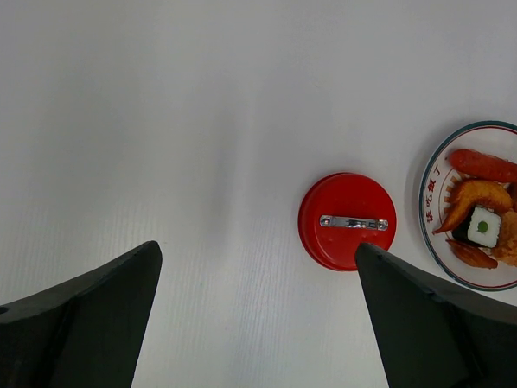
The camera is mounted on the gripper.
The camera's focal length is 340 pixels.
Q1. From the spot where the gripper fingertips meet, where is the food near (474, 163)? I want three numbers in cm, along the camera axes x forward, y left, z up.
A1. (22.4, -23.6, 6.9)

